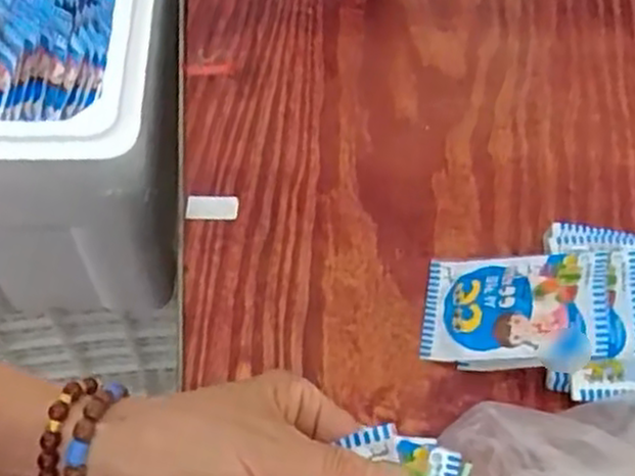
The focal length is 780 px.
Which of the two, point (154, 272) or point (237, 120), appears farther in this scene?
point (154, 272)

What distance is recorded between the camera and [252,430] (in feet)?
1.030

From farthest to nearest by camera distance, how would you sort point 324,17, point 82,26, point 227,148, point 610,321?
point 82,26 → point 324,17 → point 227,148 → point 610,321

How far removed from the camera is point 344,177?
514 millimetres

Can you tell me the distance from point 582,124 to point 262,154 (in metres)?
0.228

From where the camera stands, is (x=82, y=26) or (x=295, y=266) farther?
(x=82, y=26)

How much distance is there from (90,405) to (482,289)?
9.29 inches

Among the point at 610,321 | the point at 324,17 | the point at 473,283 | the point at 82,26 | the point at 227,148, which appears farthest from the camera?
the point at 82,26

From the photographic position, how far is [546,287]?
1.423ft

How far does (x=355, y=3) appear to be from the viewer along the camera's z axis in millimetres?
596

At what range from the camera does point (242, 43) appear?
0.573m

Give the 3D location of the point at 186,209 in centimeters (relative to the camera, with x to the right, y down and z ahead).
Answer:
(-8.4, -1.8, 50.0)

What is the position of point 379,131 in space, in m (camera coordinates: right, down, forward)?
(0.043, -0.073, 0.531)

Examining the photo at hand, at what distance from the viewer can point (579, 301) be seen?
1.373ft

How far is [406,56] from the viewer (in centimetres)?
57.1

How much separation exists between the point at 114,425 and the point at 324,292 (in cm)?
18.3

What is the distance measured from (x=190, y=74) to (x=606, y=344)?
0.335 m

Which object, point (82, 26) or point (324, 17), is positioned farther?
point (82, 26)

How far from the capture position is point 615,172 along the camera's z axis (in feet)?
1.717

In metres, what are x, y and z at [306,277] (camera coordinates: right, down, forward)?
(-0.007, 0.024, 0.476)

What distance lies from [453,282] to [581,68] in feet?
0.735

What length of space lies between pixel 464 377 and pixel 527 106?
0.215 meters

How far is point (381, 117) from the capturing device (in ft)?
1.758
